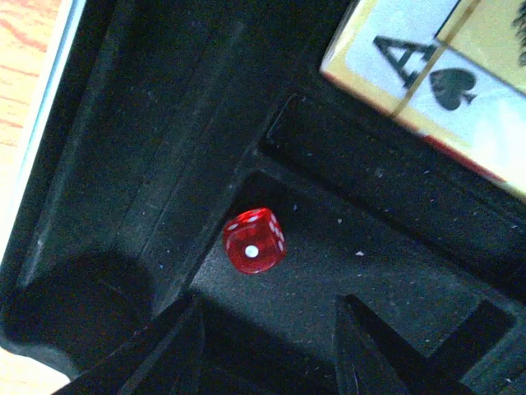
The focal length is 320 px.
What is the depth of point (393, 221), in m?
0.11
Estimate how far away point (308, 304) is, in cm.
12.2
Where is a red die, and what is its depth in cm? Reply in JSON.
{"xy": [252, 236], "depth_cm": 10.3}
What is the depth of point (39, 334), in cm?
10.1
